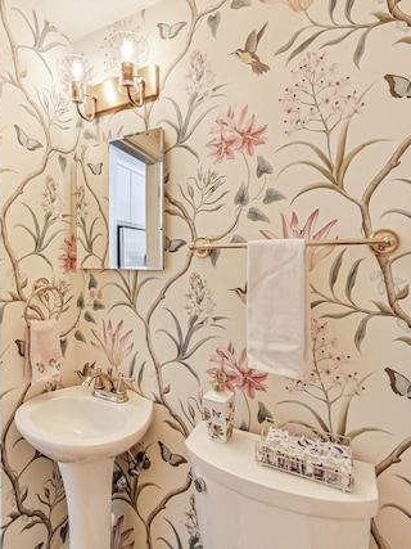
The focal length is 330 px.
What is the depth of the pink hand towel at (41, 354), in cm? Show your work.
Edge pixels: (44, 320), (43, 388)
True span ≈ 24.4 cm
Apparent span = √((44 − 43)² + (388 − 320)²) = 68 px
Distance from the camera = focal length × true span ÷ apparent span = 330 × 24.4 ÷ 68 = 118.4 cm
